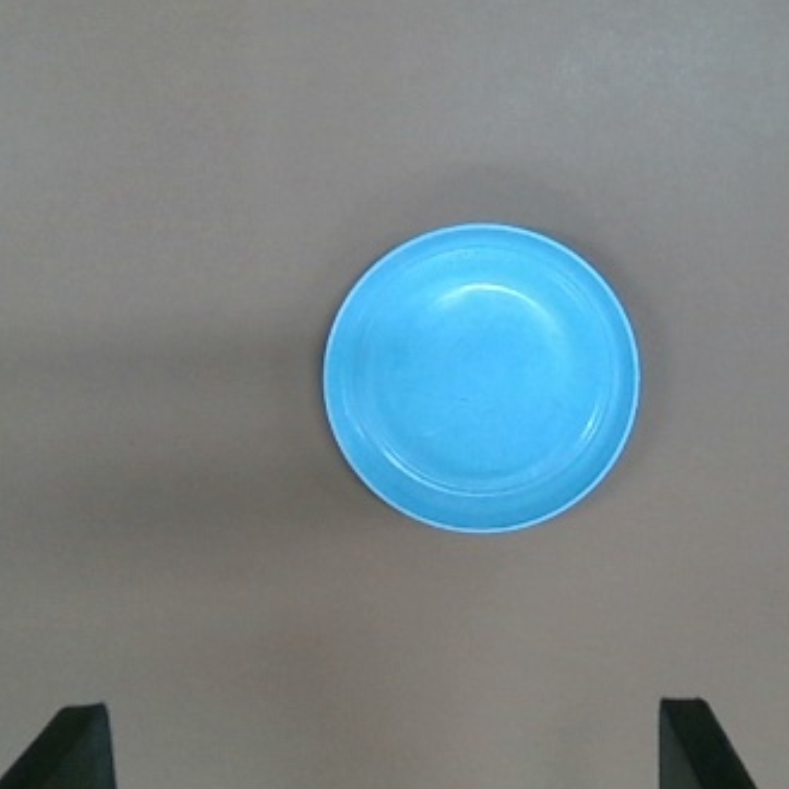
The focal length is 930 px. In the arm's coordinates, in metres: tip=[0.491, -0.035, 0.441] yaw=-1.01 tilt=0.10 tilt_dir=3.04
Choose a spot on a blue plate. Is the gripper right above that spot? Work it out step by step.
Blue plate: at (480, 358)
Where the gripper would land: (464, 340)
Error right in the image: about 0.011 m
Error up in the image: about -0.013 m
Image right, in the arm's axes = (cos(yaw), sin(yaw)) = (cos(-1.01), sin(-1.01)) = (0.532, -0.847)
Image up, in the arm's axes = (-sin(yaw), cos(yaw)) = (0.847, 0.532)
Move = error right * image right + error up * image up = 0.011 * (0.532, -0.847) + (-0.013) * (0.847, 0.532) = (-0.005, -0.016) m
Target = tip + move = (0.491, -0.035) + (-0.005, -0.016) = (0.486, -0.051) m
Distance to move = sqrt((-0.005)^2 + (-0.016)^2) = 0.017 m
Lined up (within 0.02 m)? 0.017 < 0.02, so yes
